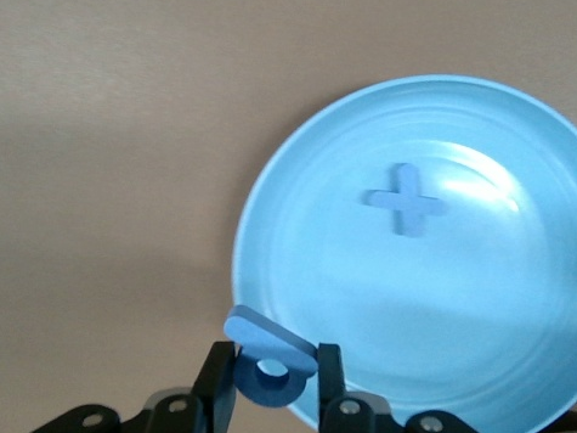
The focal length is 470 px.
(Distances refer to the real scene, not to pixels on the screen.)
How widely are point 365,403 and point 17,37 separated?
0.254m

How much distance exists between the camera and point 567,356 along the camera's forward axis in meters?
0.238

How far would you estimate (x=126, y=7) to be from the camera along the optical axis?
247mm

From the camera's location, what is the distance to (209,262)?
264 millimetres

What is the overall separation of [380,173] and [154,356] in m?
0.164

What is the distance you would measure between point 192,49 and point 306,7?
0.064 metres

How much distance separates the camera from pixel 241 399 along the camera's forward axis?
26.5 cm

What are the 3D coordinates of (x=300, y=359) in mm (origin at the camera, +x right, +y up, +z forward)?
(4, -46, 152)

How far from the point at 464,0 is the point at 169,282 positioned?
0.219 m

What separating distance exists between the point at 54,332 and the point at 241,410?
116 millimetres

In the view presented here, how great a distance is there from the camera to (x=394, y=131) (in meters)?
0.238

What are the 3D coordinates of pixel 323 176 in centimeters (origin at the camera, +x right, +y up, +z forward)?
(1.8, 2.1, 24.4)

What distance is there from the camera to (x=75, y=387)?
10.93 inches

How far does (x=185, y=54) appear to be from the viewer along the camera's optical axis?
251 mm

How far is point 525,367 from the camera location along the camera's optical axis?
248mm

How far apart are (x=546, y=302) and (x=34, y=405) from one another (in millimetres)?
295

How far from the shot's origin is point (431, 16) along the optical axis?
9.47 inches

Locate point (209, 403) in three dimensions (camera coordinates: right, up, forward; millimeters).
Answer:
(-21, -50, 127)
